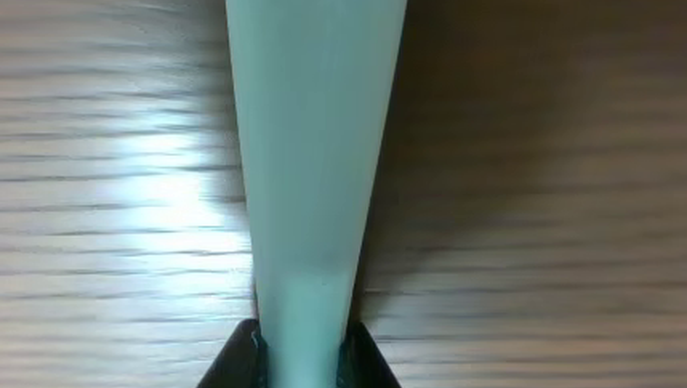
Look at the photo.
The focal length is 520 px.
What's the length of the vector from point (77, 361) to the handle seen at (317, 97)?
Approx. 83mm
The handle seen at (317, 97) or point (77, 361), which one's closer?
The handle seen at (317, 97)
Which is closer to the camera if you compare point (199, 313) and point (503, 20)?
Point (503, 20)
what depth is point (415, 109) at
Approx. 77mm
